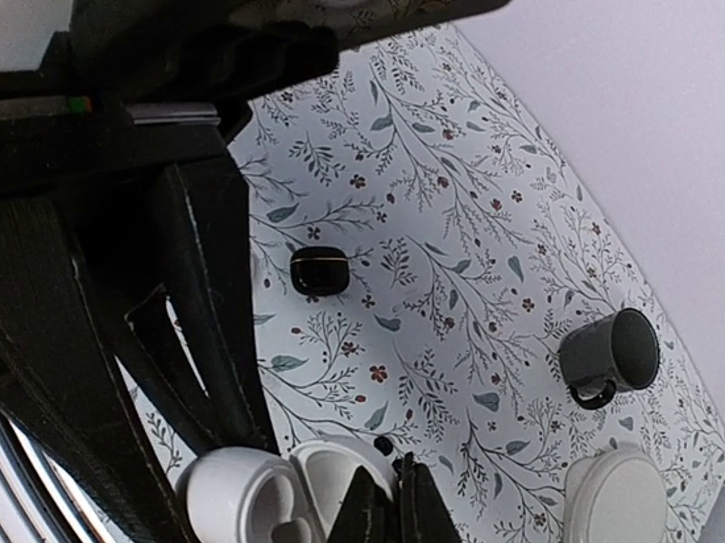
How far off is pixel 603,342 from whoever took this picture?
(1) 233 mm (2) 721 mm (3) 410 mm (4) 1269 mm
3
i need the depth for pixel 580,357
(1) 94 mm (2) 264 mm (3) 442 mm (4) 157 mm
3
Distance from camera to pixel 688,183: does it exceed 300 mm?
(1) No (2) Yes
2
